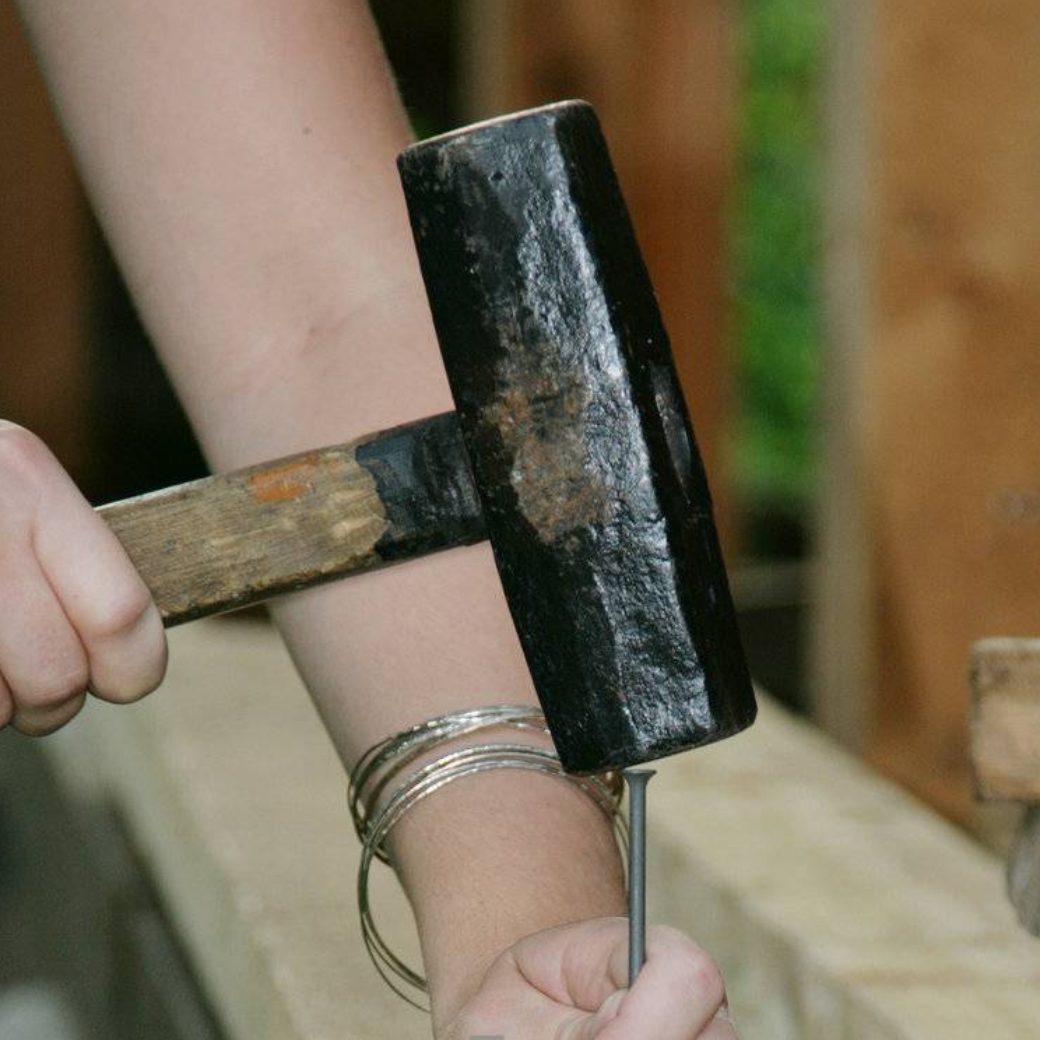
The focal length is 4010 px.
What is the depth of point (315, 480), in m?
1.058
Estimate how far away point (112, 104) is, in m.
1.124
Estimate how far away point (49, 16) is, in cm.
113.5
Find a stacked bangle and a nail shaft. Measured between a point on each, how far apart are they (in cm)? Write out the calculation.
Stacked bangle: at (431, 773), depth ~ 107.5 cm
Nail shaft: at (635, 966), depth ~ 94.5 cm
Difference in the image plane ~ 7.7 cm
Depth difference = 107.5 - 94.5 = 13.0 cm
Straight-line distance = sqrt(difference in the image plane**2 + depth difference**2) = sqrt(7.7**2 + 13.0**2) = 15.1 cm
